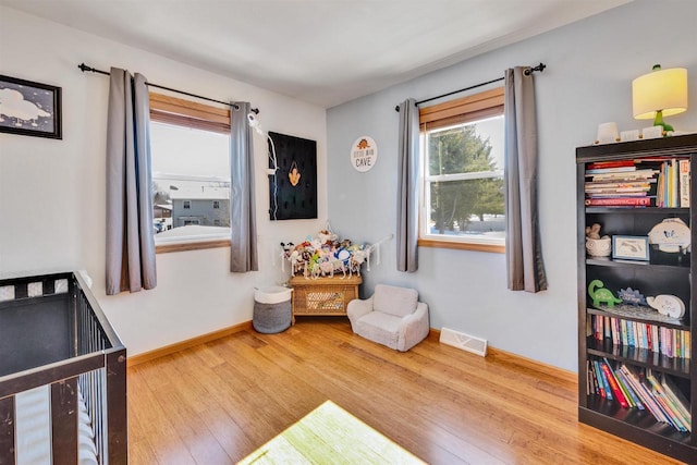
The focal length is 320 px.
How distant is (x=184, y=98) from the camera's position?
2.64 m

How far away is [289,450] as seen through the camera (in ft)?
5.13

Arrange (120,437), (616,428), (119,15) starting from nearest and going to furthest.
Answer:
(120,437) → (616,428) → (119,15)

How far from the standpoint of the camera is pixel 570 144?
213cm

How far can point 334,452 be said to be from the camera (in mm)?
1544

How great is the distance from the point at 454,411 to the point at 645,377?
1.02m

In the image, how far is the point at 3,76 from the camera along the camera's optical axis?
1.87 meters

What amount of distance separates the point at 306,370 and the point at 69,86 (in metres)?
2.54

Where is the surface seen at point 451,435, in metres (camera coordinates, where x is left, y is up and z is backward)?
(-0.54, -1.07, -1.66)

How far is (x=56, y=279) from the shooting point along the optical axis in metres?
1.92

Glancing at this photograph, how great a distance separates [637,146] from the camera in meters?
1.54

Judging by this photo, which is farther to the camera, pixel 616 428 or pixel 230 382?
pixel 230 382

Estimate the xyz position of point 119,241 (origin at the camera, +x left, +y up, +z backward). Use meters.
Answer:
(1.61, -0.06, -2.22)

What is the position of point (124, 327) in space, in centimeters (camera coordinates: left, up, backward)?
(170, -72, -240)

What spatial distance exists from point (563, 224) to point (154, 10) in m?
2.99

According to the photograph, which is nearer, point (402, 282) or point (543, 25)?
point (543, 25)

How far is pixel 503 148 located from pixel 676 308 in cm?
144

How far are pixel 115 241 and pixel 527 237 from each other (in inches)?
114

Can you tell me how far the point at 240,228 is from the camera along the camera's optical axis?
114 inches

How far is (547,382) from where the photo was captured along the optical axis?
2156 mm

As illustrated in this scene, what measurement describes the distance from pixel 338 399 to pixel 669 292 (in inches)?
79.3

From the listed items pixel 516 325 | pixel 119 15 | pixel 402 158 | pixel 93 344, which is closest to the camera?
pixel 93 344

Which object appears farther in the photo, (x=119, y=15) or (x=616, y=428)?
(x=119, y=15)
